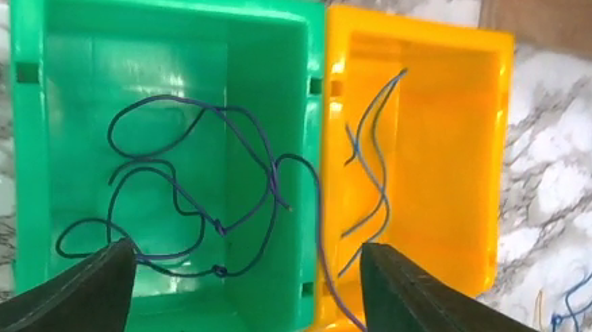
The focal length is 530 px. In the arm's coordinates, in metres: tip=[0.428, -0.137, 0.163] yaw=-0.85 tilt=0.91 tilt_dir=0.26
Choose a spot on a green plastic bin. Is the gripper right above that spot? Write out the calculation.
Green plastic bin: at (103, 42)
Where the gripper would land: (127, 205)
Error right in the image ≈ -0.012 m
Error up in the image ≈ 0.079 m
Image right, in the arm's axes = (cos(yaw), sin(yaw)) = (cos(-0.85), sin(-0.85)) = (0.660, -0.751)
Image up, in the arm's axes = (-sin(yaw), cos(yaw)) = (0.751, 0.660)
Move = error right * image right + error up * image up = -0.012 * (0.660, -0.751) + 0.079 * (0.751, 0.660) = (0.051, 0.061) m
Target = tip + move = (0.428, -0.137) + (0.051, 0.061) = (0.479, -0.076) m
Length of the move = sqrt(0.051^2 + 0.061^2) = 0.080 m
Lined up (within 0.02 m)? 0.080 >= 0.02, so no
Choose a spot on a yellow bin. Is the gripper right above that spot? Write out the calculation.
Yellow bin: at (442, 119)
Where the gripper would land: (127, 205)
Error right in the image ≈ 0.174 m
Error up in the image ≈ 0.045 m
Image right, in the arm's axes = (cos(yaw), sin(yaw)) = (cos(-0.85), sin(-0.85)) = (0.660, -0.751)
Image up, in the arm's axes = (-sin(yaw), cos(yaw)) = (0.751, 0.660)
Move = error right * image right + error up * image up = 0.174 * (0.660, -0.751) + 0.045 * (0.751, 0.660) = (0.149, -0.101) m
Target = tip + move = (0.428, -0.137) + (0.149, -0.101) = (0.577, -0.238) m
Length of the move = sqrt(0.149^2 + (-0.101)^2) = 0.180 m
Lined up (within 0.02 m)? 0.180 >= 0.02, so no
